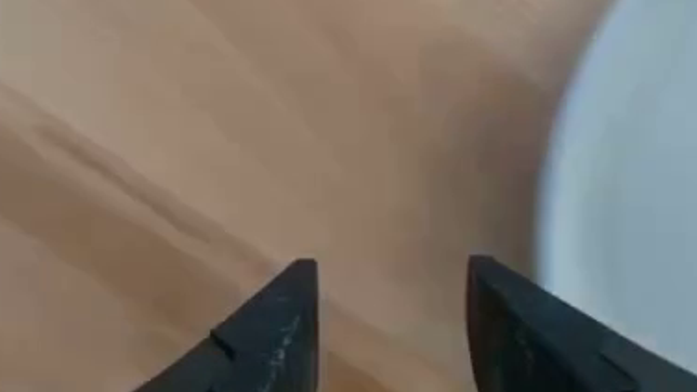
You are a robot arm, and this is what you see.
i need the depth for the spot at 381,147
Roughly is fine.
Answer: 31 centimeters.
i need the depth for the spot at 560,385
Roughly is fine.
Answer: 7 centimeters.
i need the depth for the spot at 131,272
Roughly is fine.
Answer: 30 centimeters.
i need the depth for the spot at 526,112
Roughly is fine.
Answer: 33 centimeters.
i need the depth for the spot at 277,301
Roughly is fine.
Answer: 8 centimeters.
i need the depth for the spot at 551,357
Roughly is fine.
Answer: 7 centimeters.
